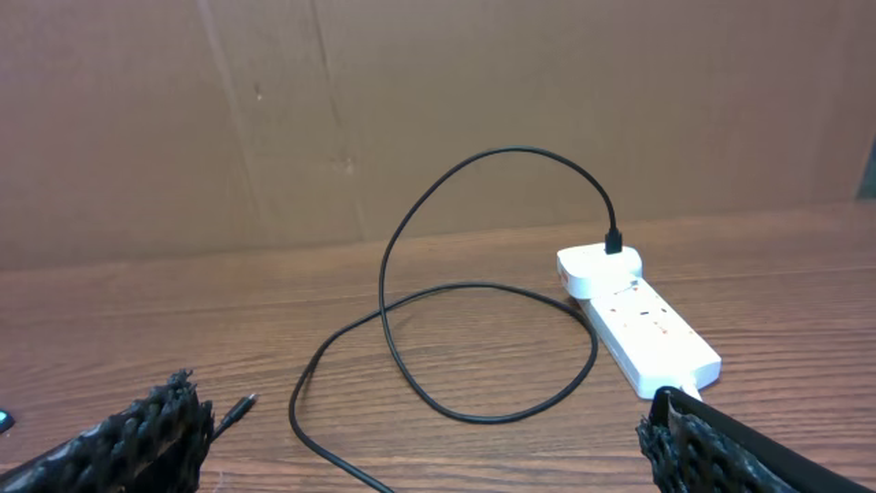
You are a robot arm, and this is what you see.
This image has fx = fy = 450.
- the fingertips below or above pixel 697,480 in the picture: above
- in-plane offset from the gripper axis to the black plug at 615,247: 16.5 cm to the right; 10.1 cm down
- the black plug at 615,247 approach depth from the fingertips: 30.2 cm
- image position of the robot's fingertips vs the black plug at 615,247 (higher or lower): lower
